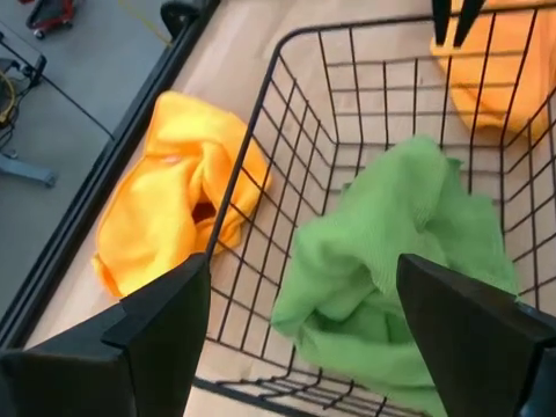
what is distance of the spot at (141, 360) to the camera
Around 6.3 centimetres.
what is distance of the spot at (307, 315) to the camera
Around 27.1 centimetres.
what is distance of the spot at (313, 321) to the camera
Around 27.6 centimetres.
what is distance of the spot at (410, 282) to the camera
Around 9.8 centimetres.
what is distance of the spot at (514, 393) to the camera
Around 6.3 centimetres.
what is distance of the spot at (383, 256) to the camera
Around 21.2 centimetres.
